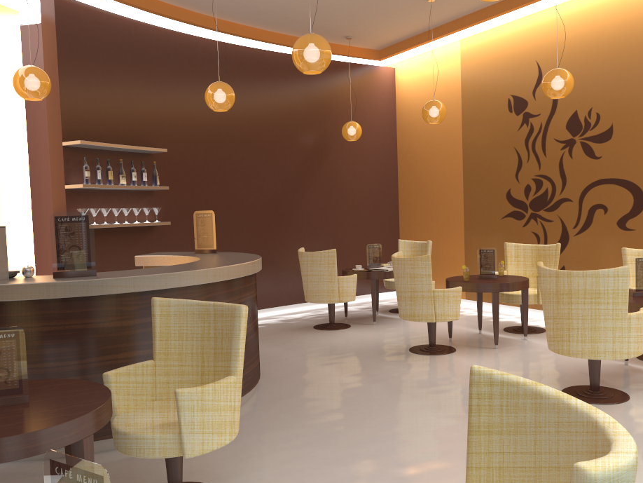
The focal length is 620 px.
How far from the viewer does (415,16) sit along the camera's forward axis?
825 centimetres

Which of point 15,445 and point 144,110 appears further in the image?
point 144,110

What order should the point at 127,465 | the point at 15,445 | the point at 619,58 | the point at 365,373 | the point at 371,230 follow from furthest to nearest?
the point at 371,230, the point at 619,58, the point at 365,373, the point at 127,465, the point at 15,445

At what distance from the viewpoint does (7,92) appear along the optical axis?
676cm

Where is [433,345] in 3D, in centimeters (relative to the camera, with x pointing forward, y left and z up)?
(637, -115, -107)

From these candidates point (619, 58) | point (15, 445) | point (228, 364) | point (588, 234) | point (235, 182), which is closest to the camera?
point (15, 445)

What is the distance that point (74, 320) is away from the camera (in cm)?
379

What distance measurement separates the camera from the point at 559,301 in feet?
14.8

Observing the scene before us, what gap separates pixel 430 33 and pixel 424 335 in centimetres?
441

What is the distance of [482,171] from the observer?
8.76 m

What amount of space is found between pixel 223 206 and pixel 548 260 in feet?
13.8

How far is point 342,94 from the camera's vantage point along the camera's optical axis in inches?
384

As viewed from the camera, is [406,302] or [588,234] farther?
[588,234]

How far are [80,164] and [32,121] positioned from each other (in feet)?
4.41

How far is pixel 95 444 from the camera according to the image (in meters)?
3.88

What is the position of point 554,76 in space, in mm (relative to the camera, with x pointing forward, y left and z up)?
(5986, -2240, 1590)

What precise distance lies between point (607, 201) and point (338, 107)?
430 centimetres

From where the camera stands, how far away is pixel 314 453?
3746mm

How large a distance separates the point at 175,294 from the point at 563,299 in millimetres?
2733

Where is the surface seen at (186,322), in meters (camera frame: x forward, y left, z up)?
(3.46, 0.75, -0.45)

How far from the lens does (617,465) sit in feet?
3.48

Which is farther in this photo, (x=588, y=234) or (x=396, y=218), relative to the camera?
(x=396, y=218)

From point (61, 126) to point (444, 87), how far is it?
5474 millimetres
